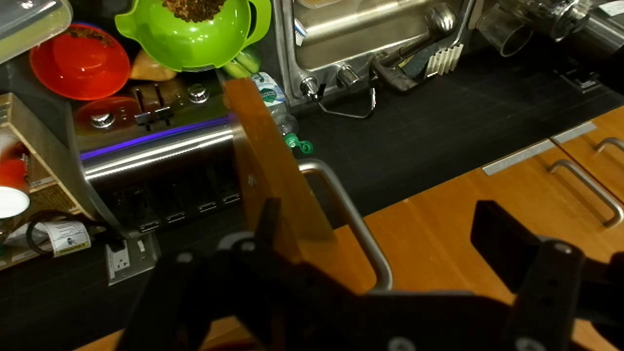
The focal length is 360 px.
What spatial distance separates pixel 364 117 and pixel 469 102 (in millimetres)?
329

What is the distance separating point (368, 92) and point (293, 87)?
9.49 inches

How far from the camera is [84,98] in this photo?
0.649 meters

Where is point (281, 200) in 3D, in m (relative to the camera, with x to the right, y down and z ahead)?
(-0.013, 0.011, 0.153)

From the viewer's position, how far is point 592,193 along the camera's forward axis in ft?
1.650

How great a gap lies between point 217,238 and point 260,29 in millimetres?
467

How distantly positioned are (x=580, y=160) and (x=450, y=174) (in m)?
0.391

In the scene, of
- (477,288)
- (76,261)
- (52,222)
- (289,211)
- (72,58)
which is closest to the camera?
(289,211)

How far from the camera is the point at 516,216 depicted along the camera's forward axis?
493 mm

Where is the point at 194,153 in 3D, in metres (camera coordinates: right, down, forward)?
(-0.221, -0.041, 0.670)

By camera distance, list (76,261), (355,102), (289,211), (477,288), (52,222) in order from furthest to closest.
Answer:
1. (355,102)
2. (76,261)
3. (52,222)
4. (477,288)
5. (289,211)

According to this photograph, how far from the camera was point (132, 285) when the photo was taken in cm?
78.1

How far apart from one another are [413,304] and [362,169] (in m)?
0.855

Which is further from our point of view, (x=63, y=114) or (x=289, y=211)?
(x=63, y=114)

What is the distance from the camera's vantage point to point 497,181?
52.4 centimetres

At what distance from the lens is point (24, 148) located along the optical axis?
658mm

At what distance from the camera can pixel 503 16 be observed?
3.190 ft

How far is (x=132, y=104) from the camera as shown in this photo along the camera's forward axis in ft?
2.233

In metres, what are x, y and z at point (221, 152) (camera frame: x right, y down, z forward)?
(-0.177, -0.044, 0.696)

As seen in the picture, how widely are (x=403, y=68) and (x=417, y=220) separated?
63.6 centimetres

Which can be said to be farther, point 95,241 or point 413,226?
point 95,241

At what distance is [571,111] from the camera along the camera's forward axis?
40.37 inches

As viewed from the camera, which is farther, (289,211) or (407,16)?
(407,16)
